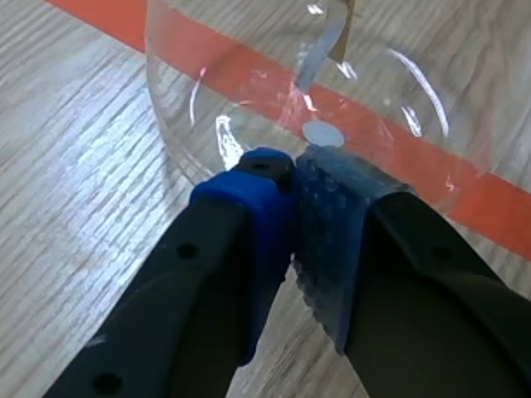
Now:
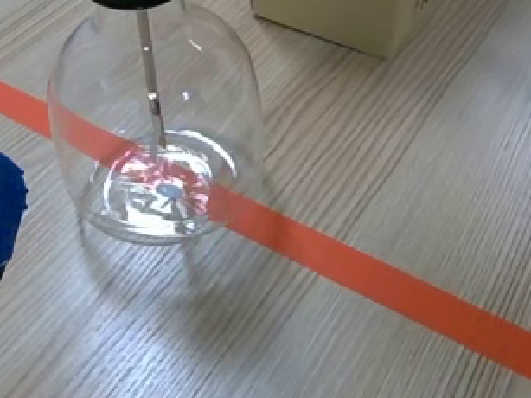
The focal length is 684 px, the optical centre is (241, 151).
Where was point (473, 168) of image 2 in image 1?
out of view
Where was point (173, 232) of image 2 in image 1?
hidden
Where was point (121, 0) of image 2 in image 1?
out of view
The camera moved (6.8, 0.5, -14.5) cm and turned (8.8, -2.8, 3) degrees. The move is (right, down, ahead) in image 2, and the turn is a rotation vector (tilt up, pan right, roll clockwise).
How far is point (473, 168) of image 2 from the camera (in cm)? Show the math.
In image 1: out of view, so can't triangulate
Estimated depth ~ 33.8 cm
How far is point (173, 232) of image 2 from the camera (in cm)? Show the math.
In image 1: hidden, so can't triangulate
Estimated depth ~ 30.4 cm
